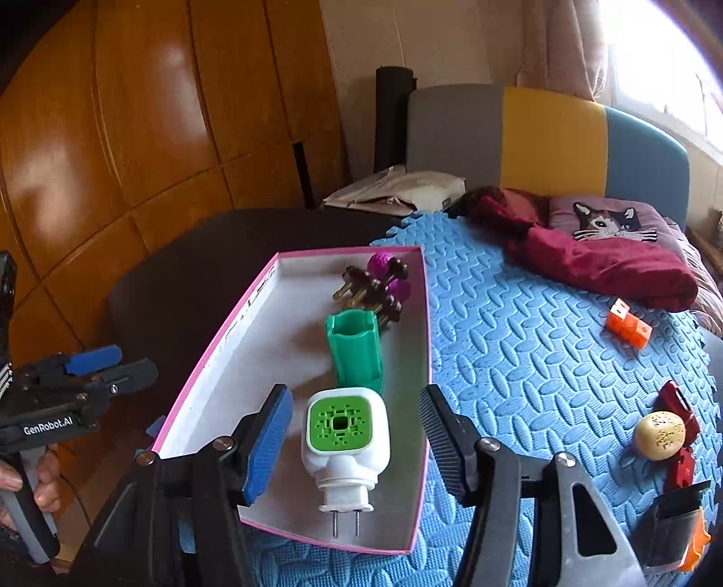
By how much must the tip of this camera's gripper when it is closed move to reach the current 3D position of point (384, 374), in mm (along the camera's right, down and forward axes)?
(22, 12, 91)

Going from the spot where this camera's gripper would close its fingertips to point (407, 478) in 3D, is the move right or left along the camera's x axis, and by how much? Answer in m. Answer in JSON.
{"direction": "right", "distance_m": 0.032}

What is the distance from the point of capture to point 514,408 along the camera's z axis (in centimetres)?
18.0

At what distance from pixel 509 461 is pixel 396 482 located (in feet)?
0.36

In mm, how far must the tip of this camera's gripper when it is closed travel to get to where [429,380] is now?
67

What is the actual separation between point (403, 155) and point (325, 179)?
46.2 centimetres

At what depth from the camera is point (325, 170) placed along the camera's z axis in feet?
4.25

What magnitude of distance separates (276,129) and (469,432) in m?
1.29

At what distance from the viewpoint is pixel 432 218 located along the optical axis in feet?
1.51

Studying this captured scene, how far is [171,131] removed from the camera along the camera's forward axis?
0.63 m

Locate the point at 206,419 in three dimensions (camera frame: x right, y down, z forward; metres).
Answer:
(-0.129, 0.091, 0.204)

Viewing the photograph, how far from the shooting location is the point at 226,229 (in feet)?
2.20

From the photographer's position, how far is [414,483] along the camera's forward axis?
150mm

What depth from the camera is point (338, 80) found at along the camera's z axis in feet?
3.58

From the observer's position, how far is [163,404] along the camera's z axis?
23.5 centimetres

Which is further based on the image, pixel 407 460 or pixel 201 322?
pixel 201 322

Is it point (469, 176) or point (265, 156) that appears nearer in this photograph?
point (469, 176)

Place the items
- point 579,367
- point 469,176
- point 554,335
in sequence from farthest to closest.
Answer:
1. point 469,176
2. point 554,335
3. point 579,367

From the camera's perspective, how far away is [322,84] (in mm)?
1054

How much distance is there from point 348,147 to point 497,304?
57.07 inches

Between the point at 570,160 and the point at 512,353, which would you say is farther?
the point at 570,160

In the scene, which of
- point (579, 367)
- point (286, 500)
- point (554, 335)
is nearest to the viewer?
point (286, 500)

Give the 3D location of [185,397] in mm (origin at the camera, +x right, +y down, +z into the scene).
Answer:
(-143, 69, 194)

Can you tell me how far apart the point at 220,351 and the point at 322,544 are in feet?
0.65

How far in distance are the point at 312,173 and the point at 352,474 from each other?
4.523 ft

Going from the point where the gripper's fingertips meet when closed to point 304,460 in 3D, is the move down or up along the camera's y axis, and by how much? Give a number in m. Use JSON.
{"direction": "down", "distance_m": 0.046}

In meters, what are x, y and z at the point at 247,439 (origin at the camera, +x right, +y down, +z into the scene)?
(-0.036, 0.041, 0.080)
